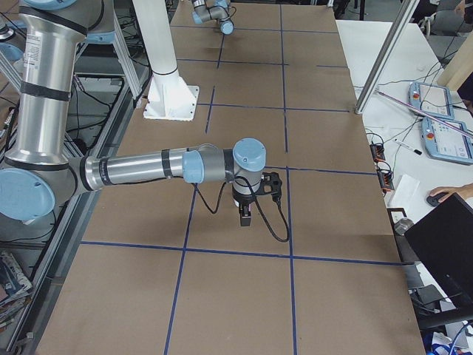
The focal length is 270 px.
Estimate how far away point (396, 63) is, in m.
1.88
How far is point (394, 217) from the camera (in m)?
1.14
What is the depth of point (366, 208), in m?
1.12
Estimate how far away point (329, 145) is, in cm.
132.7
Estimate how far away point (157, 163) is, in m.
0.73
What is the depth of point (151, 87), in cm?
140.3
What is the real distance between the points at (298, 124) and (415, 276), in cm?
82.0
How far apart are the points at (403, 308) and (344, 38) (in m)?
1.90
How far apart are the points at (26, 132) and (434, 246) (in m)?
1.15
